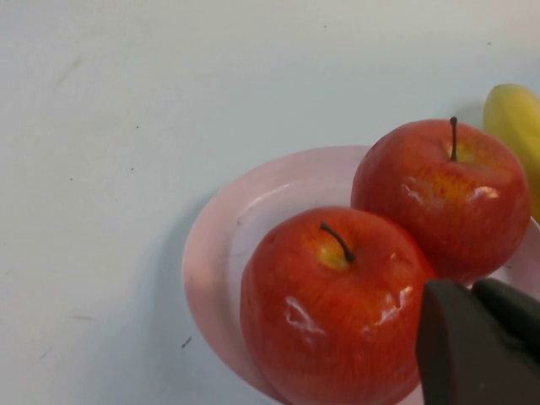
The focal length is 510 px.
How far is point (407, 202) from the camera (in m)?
0.215
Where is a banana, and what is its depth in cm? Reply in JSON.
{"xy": [512, 105], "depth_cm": 32.6}
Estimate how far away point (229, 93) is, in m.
0.422
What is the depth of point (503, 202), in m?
0.210
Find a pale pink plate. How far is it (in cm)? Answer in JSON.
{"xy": [299, 181], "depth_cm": 32.1}
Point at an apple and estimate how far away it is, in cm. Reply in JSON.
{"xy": [441, 177], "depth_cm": 21.1}
